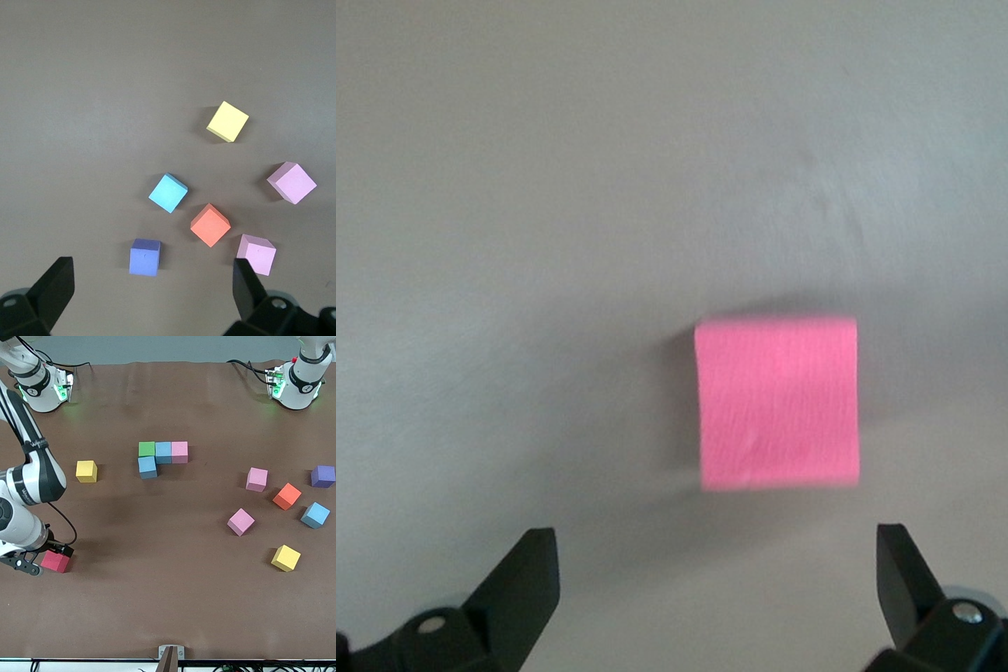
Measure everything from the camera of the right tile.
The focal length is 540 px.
From the lens, the red block seen at x=779, y=403 is about 19.9 centimetres away.
To grasp the red block seen at x=779, y=403, the gripper must open about 5.8 centimetres.
